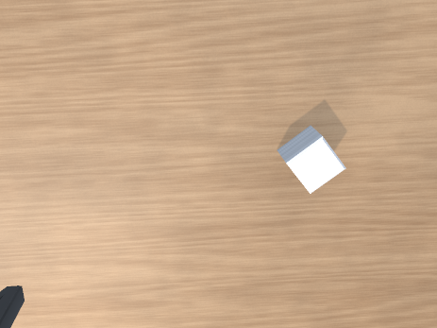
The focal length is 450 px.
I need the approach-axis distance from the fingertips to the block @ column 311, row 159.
Something like 12.9 centimetres.
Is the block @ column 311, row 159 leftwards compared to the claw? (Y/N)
N
